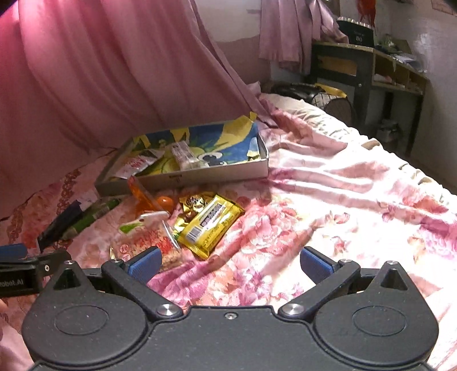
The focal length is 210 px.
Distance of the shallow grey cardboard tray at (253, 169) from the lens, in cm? 37.4
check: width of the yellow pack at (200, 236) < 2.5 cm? No.
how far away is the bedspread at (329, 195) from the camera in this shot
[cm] 36.3
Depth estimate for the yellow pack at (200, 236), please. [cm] 30.3
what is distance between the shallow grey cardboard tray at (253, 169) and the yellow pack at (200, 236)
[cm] 15.2
